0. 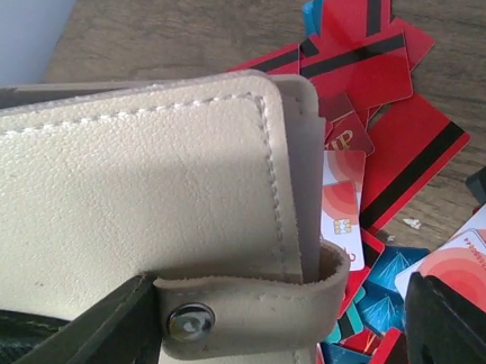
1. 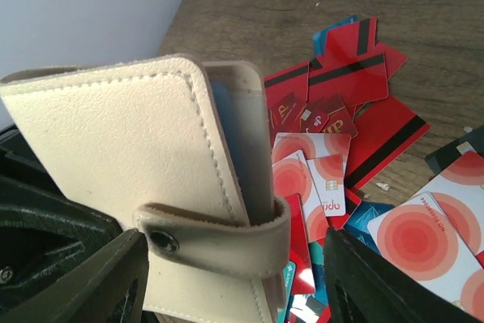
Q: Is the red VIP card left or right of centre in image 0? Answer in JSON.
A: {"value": "right"}
